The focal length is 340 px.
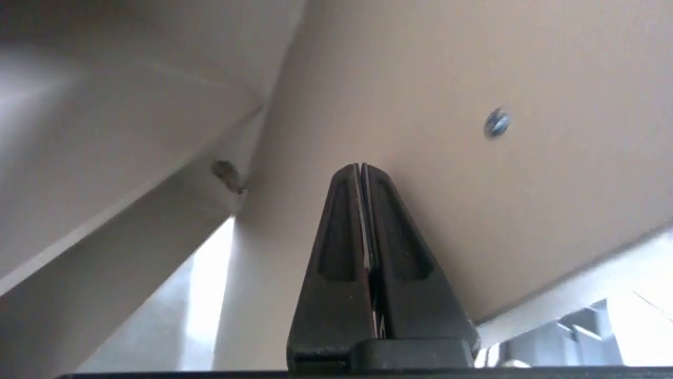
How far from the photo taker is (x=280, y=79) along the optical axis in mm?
409

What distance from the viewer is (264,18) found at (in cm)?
38.0

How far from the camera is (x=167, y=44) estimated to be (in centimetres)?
42.2

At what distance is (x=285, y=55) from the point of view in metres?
0.40

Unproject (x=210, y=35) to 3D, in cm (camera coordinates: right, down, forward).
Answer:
(-15.5, -19.1, 41.1)

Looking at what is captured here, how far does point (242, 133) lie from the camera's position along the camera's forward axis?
47.2 centimetres

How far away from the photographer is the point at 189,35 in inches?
16.44

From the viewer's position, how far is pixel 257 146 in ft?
1.53

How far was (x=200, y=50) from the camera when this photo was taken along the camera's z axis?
42.6 centimetres

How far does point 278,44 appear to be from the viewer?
1.289 ft

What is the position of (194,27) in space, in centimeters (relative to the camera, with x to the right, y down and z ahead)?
(-17.6, -20.1, 41.1)
